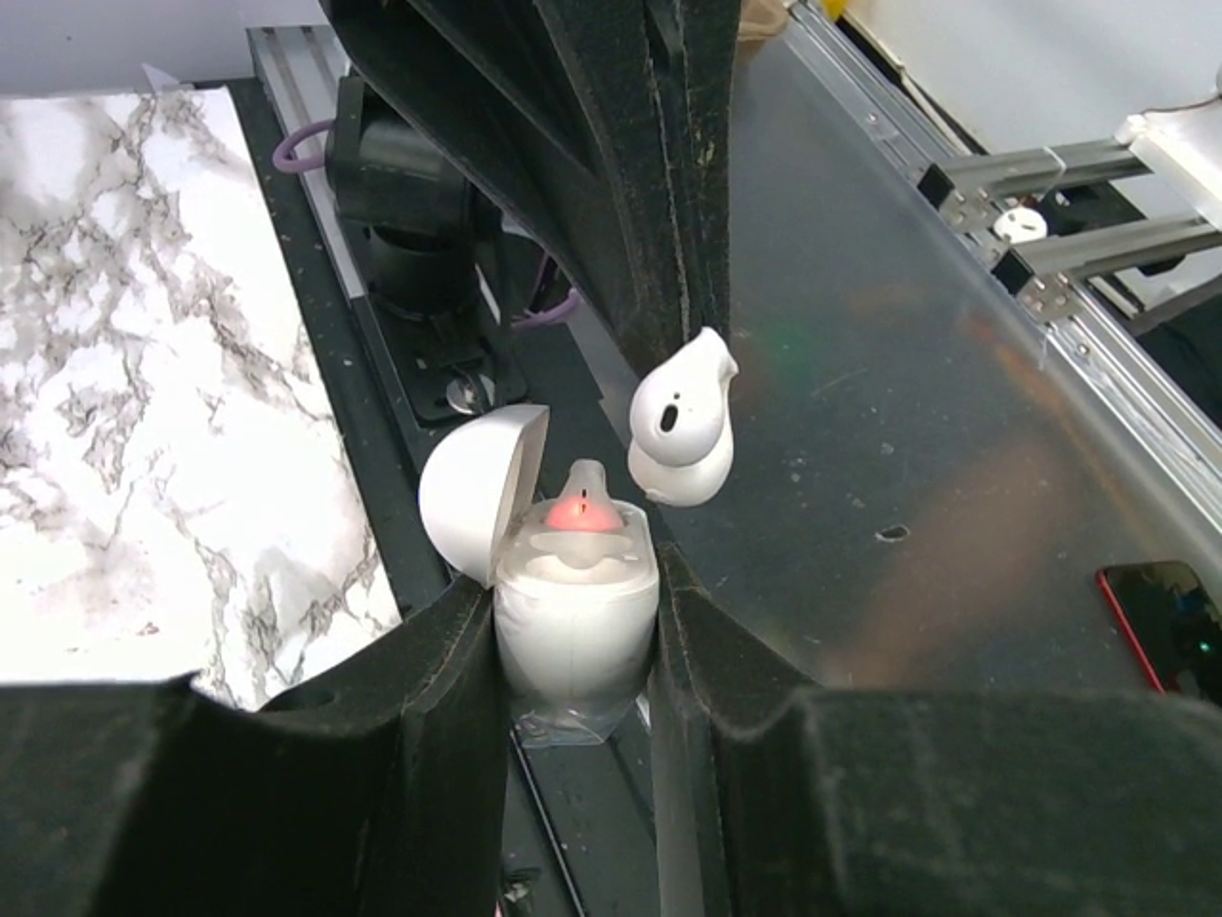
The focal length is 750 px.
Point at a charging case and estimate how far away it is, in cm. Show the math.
Pixel: (566, 564)
Opposite edges: (479, 419), (630, 698)
Span in pixels = √((630 − 479)² + (698 − 419)²) = 317 px
Real span ≈ 4.5 cm
Depth = focal length × real span ÷ span in pixels = 750 × 4.5 ÷ 317 = 10.6 cm
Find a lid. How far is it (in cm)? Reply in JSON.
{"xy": [482, 472], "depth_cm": 10.3}
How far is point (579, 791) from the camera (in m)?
0.347
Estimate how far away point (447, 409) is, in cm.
43.8
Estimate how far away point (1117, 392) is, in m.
0.583
